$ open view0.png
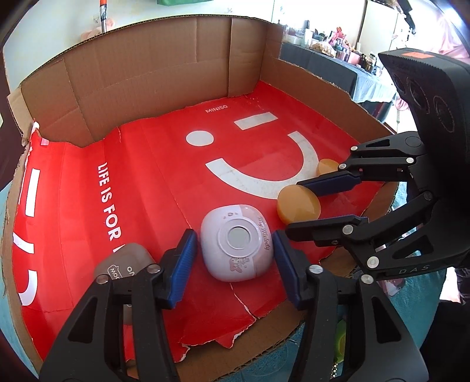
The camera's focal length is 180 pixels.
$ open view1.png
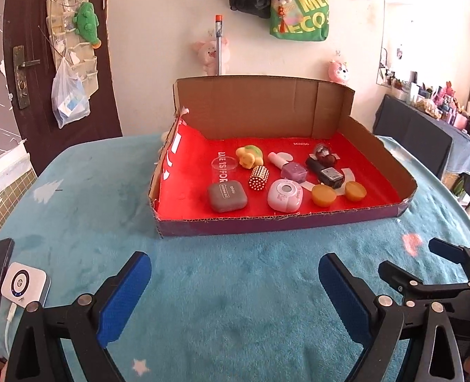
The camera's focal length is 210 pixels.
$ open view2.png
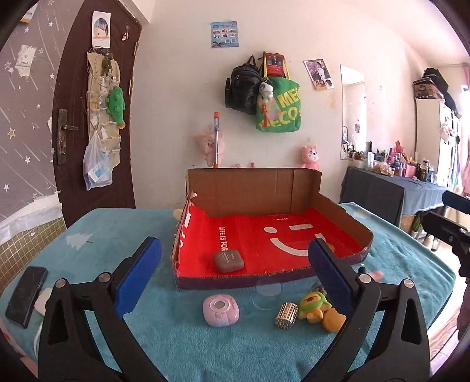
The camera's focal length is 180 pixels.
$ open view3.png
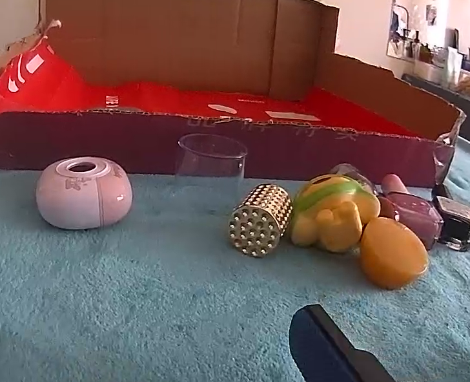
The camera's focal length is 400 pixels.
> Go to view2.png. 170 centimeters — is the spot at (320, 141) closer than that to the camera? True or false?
true
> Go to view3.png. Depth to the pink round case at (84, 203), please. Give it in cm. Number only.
16.2
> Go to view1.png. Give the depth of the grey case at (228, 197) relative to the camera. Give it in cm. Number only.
27.5
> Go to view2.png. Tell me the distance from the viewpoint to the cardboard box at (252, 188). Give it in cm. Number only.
47.8
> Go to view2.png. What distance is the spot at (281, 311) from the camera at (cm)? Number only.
18.8
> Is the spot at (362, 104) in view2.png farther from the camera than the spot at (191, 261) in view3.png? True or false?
true
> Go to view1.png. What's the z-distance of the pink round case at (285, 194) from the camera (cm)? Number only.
26.8
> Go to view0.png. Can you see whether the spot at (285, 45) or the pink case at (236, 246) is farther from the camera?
spot at (285, 45)
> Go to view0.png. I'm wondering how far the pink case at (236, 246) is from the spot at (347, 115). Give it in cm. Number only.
20.0
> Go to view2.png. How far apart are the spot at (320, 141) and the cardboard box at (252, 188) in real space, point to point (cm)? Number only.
112.6
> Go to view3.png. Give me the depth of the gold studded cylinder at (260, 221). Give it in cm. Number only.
17.6
